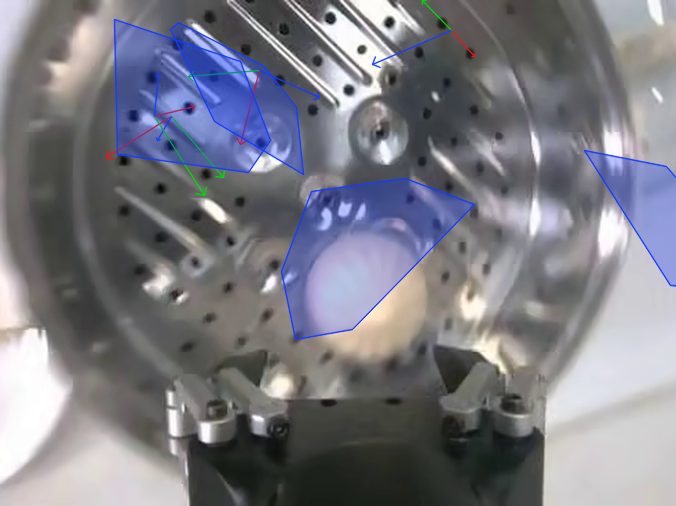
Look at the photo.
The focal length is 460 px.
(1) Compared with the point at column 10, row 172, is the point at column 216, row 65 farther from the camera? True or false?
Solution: true
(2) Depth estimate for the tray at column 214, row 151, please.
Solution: 258 mm
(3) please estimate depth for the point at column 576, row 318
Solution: 243 mm
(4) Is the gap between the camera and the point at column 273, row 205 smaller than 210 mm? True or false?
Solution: false
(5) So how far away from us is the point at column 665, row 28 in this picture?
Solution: 395 mm
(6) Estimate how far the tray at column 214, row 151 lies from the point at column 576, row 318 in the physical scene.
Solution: 220 mm
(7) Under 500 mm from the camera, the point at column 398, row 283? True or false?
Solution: true
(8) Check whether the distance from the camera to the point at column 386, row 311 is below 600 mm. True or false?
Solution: true
